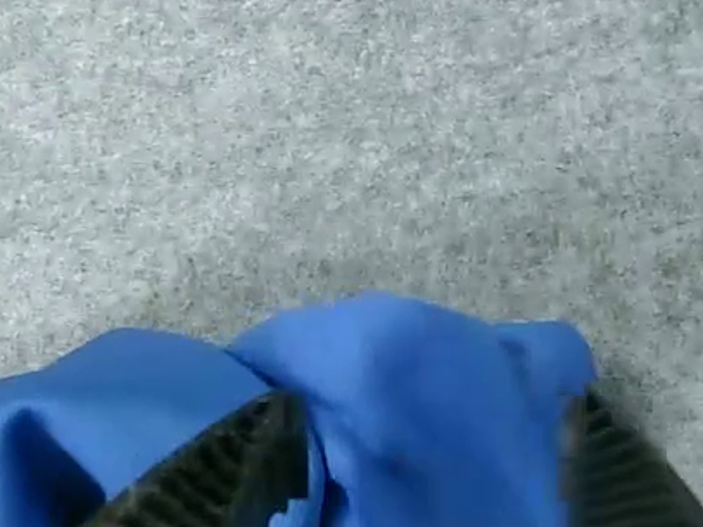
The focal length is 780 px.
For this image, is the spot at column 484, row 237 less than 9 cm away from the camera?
no

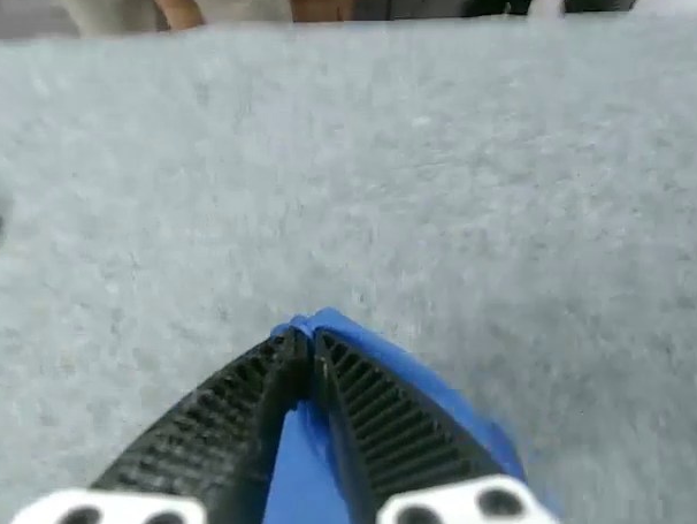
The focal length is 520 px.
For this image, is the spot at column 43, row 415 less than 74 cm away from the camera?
yes

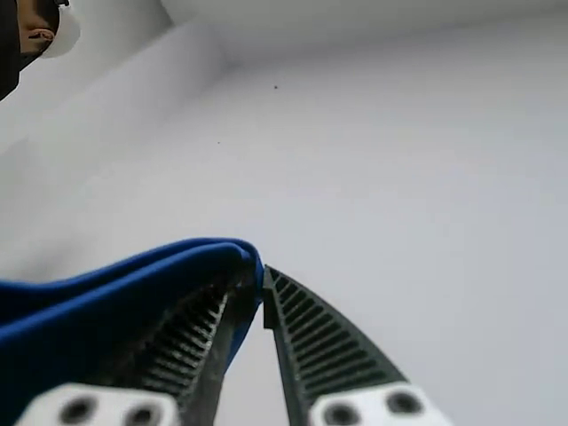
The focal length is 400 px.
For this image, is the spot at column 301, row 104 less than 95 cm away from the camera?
yes

